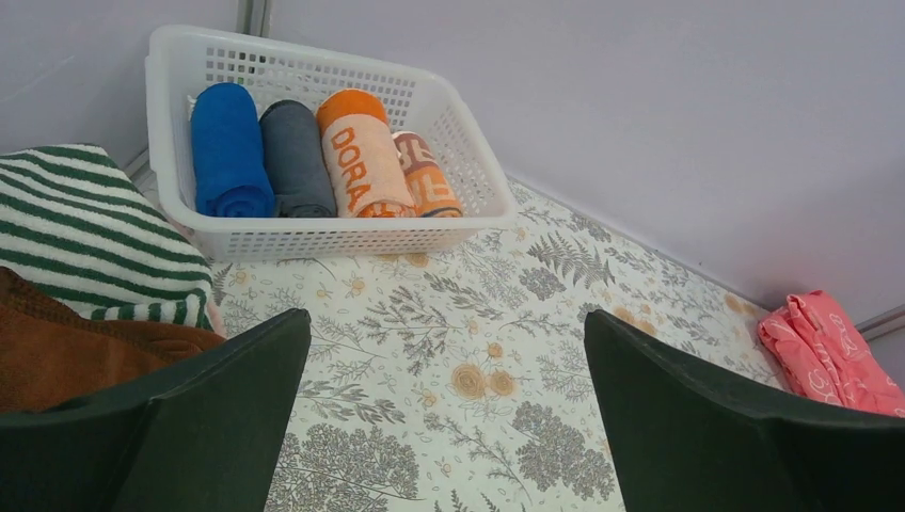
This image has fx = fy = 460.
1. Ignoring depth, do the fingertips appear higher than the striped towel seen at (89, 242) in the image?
no
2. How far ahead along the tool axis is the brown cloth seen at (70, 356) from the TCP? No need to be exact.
3 cm
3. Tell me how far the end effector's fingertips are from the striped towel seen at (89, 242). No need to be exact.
30 cm
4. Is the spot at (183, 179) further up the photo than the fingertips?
yes
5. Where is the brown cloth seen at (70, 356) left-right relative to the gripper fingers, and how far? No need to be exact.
20 cm to the left
